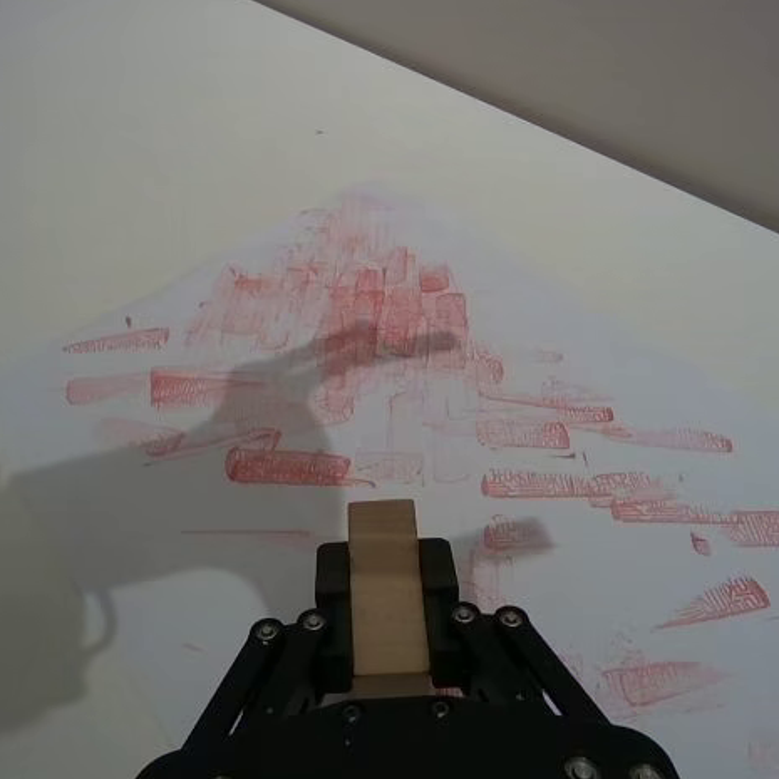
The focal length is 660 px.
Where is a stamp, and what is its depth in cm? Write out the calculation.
Position in the image: (381, 530)
Edges: (351, 599), (423, 596)
Span in the image = sqrt((423 - 351)^2 + (599 - 596)^2) = 72 px
True span ≈ 1.7 cm
Depth = focal length * true span / span in the image = 660 * 1.7 / 72 = 15.6 cm
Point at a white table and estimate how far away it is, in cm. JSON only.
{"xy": [32, 141], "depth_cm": 35.3}
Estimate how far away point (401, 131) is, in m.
0.35
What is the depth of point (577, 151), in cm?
33.5
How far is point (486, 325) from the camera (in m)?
0.26
